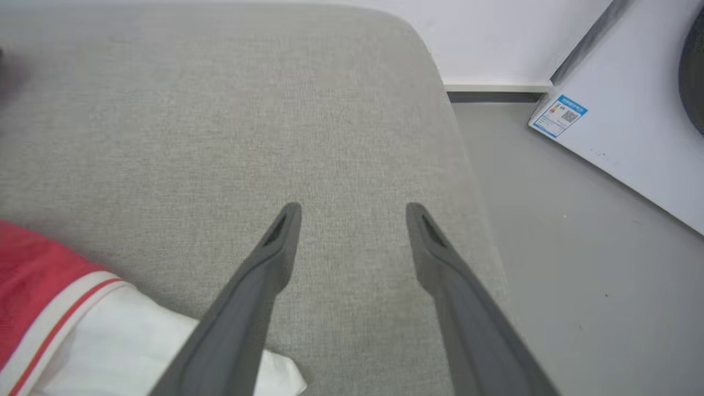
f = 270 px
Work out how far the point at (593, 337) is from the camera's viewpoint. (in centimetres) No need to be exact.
Approx. 51 centimetres.
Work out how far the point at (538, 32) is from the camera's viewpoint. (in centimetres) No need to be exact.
Approx. 61 centimetres.
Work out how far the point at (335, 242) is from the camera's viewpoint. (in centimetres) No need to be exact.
Approx. 20 centimetres.
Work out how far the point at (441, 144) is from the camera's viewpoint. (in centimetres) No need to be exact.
Approx. 26 centimetres.
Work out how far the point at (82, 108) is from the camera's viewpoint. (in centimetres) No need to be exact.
Approx. 22 centimetres.
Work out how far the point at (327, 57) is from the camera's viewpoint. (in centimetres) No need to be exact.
Approx. 29 centimetres.
